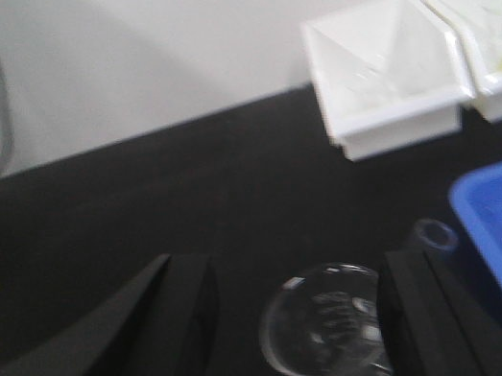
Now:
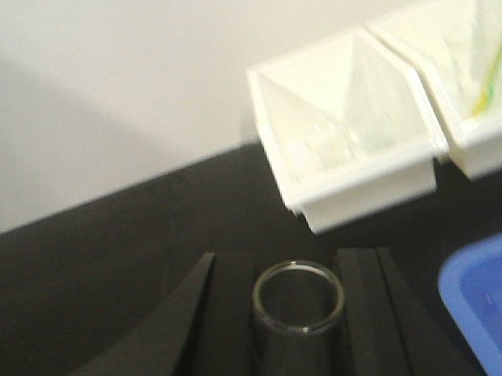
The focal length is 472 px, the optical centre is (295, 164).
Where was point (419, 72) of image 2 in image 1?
[457, 32]
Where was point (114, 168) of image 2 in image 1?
[176, 103]
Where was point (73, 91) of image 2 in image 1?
[147, 31]
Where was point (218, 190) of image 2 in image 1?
[267, 127]
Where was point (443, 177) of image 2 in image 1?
[467, 121]
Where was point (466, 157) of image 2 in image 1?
[488, 104]
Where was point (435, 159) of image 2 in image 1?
[461, 105]
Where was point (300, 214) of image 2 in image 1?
[339, 146]
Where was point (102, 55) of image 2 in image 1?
[174, 0]
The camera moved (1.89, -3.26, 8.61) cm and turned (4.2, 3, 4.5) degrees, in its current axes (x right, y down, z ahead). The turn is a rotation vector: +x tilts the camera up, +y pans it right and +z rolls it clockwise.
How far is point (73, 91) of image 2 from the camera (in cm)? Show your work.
In image 1: (147, 31)
Lens distortion: small
Corrected for the turn = (147, 31) rotated by (-4.2, -3, -4.5) degrees = (113, 78)
Disparity in x = 113 - 73 = 40 px
Pixels from centre = 113 - 295 = -182 px
Depth = (focal length * move right - pixels from centre * move ahead) / disparity = (472 * 1.89 - (-182) * 8.61) / 40 = (892.08 - (-1567.02)) / 40 = 2459.1 / 40 = 61.5 cm
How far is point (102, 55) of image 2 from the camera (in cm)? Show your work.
In image 1: (174, 0)
Lens distortion: small
Corrected for the turn = (174, 0) rotated by (-4.2, -3, -4.5) degrees = (139, 46)
Disparity in x = 139 - 102 = 37 px
Pixels from centre = 139 - 295 = -156 px
Depth = (focal length * move right - pixels from centre * move ahead) / disparity = (472 * 1.89 - (-156) * 8.61) / 37 = (892.08 - (-1343.16)) / 37 = 2235.24 / 37 = 60.4 cm
